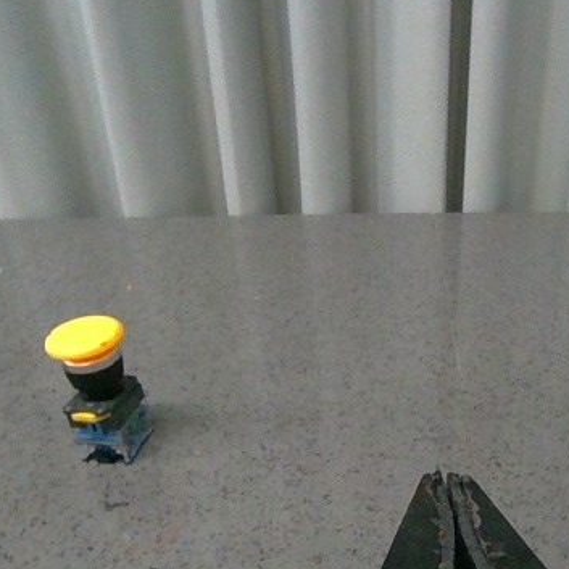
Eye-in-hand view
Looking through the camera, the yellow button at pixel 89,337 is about 0.326 meters away.
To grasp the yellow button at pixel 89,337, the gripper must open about 0.037 meters.
